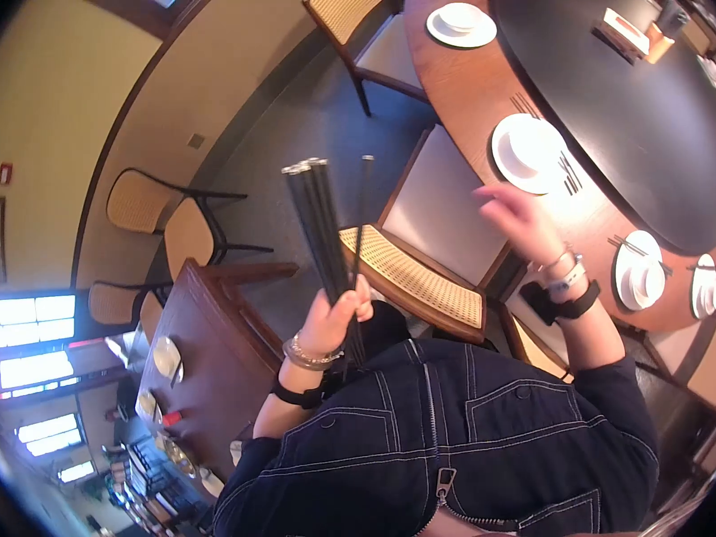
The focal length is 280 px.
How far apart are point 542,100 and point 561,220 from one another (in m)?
0.287

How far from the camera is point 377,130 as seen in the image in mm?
1416

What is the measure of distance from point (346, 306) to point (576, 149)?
1.993 feet

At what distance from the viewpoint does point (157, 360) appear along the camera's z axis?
0.881 metres

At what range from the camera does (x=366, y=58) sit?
862 millimetres

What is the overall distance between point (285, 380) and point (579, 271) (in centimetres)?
37.5

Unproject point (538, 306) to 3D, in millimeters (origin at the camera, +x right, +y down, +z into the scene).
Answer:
(244, 56, 312)

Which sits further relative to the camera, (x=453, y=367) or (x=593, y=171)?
(x=593, y=171)

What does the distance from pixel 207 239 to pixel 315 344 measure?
42.82 inches

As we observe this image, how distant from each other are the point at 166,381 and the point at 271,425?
3.031 ft

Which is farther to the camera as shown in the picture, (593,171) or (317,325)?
(593,171)

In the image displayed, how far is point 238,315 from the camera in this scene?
850mm

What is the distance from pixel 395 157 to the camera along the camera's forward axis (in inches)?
53.72

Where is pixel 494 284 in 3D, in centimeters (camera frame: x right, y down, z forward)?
(50.1, 6.4, 92.3)

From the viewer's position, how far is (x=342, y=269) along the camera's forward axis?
274 mm

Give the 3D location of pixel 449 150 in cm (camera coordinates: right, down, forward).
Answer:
(32.1, -41.1, 86.4)

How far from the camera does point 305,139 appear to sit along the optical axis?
5.365 ft

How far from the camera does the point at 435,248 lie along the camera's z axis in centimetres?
90.3

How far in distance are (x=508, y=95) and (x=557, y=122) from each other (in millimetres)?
134

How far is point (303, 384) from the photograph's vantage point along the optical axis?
1.058ft
